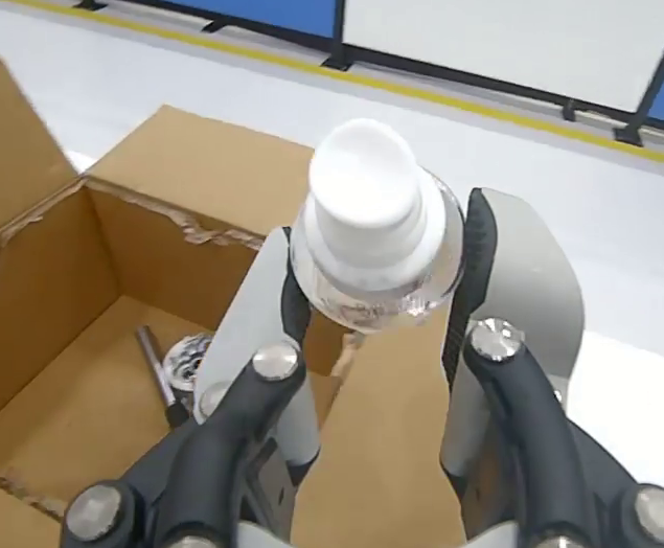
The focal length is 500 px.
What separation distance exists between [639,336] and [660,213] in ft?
2.20

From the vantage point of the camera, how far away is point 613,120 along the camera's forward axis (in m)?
2.23

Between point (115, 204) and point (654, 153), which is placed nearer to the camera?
point (115, 204)

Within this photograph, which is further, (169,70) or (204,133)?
(169,70)

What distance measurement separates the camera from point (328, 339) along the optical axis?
1.533 feet

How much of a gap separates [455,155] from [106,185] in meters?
1.67

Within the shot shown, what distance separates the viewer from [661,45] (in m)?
1.90

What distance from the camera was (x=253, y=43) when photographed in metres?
2.56

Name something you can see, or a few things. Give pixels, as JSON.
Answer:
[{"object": "bottle", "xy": [373, 245]}]

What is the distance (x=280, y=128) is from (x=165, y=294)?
1597mm

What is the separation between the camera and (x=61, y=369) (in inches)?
20.39

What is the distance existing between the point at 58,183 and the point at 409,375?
34.8cm

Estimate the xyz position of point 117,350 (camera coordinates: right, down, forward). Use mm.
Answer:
(-204, 78, 533)

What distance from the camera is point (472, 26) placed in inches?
85.40

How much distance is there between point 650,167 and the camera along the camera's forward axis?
1.97 m

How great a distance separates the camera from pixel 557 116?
2226 millimetres

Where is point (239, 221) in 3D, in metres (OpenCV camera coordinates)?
(-0.076, -0.038, 0.435)

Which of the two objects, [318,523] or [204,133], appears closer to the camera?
[318,523]
